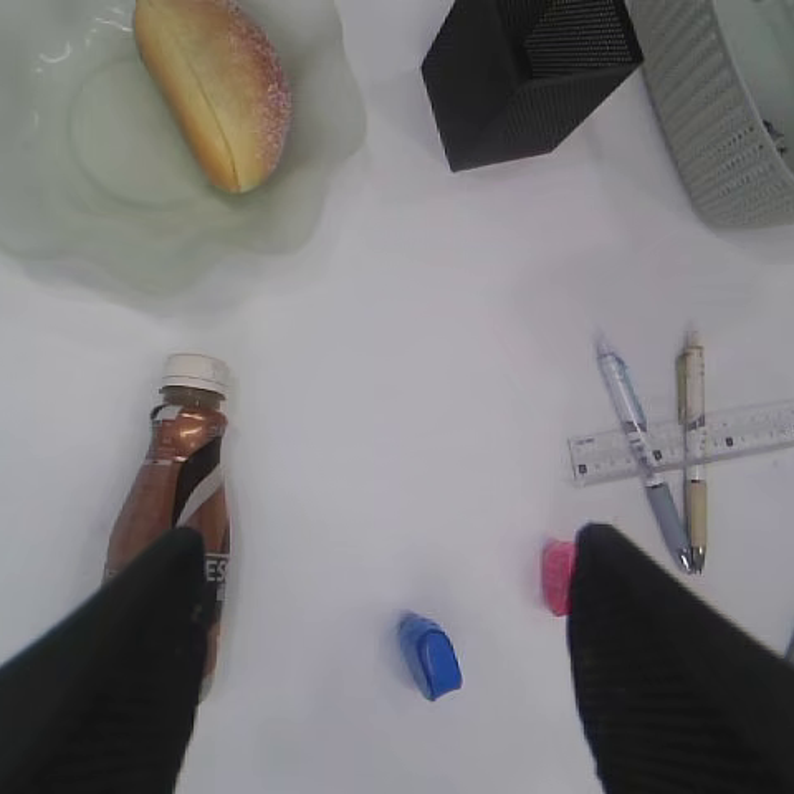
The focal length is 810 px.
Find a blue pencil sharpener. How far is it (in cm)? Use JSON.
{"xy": [427, 657], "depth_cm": 41.1}
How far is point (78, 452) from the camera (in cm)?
42.4
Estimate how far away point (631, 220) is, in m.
0.52
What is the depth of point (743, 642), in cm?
8.6
